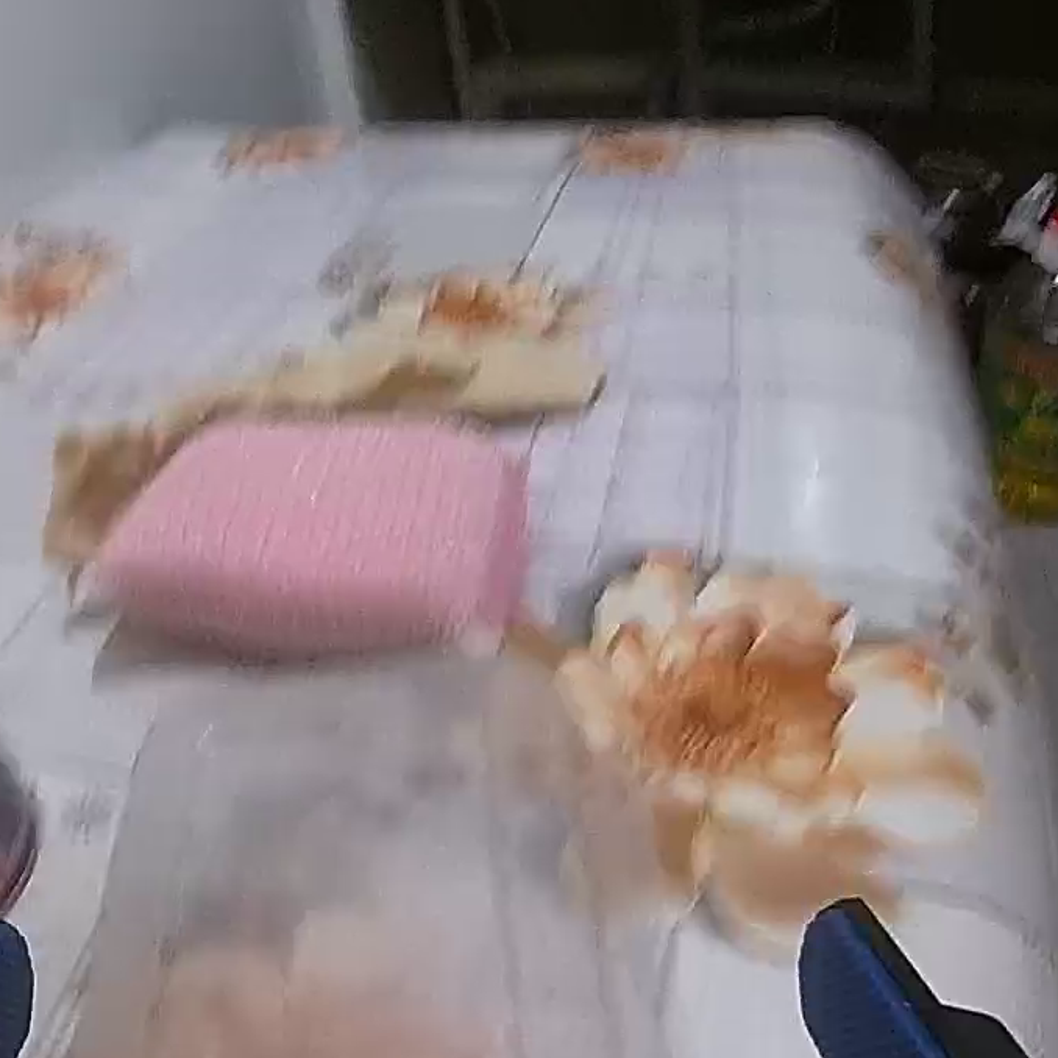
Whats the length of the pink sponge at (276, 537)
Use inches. Around 4.3 inches.
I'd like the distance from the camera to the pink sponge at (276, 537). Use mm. Around 236 millimeters.
